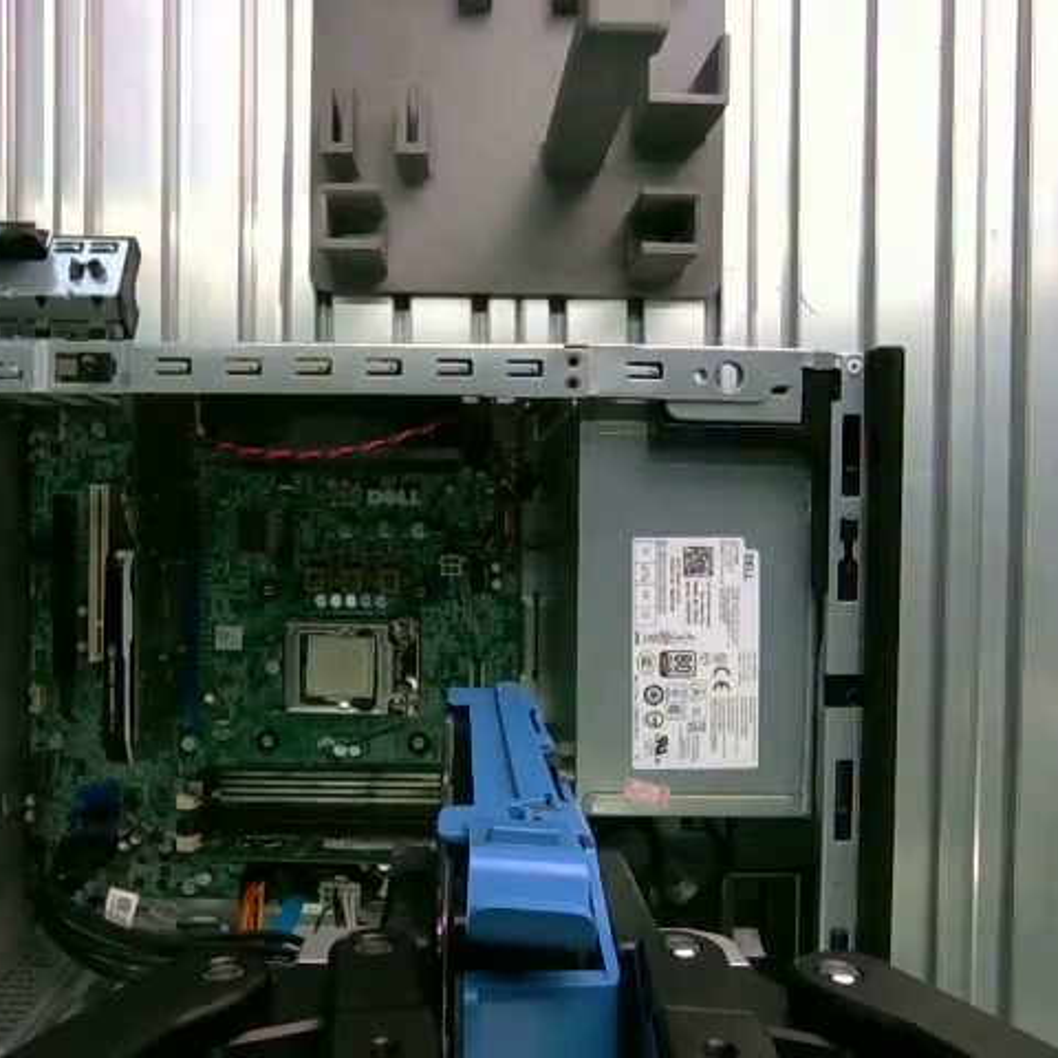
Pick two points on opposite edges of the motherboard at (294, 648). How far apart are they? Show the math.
Actual size ≈ 24.2 cm
Edge pixels: (30, 650), (520, 647)
Size in the image = √((520 − 30)² + (650 − 647)²) = 490 px
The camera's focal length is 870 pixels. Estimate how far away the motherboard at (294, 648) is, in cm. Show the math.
Depth = focal length × actual size ÷ size in the image = 870 × 24.2 ÷ 490 = 43.0 cm
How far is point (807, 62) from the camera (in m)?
0.444
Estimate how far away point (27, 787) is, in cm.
42.6
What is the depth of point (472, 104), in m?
0.433
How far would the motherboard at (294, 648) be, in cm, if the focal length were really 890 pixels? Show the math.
Depth = focal length × actual size ÷ size in the image = 890 × 24.2 ÷ 490 = 44.0 cm
